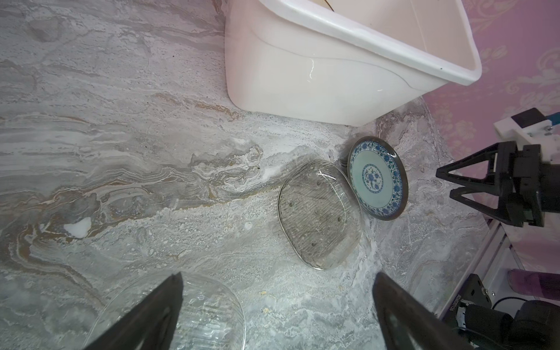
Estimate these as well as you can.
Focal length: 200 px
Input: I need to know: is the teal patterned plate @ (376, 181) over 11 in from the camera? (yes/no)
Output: yes
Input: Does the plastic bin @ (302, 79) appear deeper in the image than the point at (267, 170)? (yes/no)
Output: no
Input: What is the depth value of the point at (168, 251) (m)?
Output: approx. 0.226 m
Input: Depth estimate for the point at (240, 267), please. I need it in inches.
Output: approx. 9.9 in
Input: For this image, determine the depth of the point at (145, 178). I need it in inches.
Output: approx. 9.2 in
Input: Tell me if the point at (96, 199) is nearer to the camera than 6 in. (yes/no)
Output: no
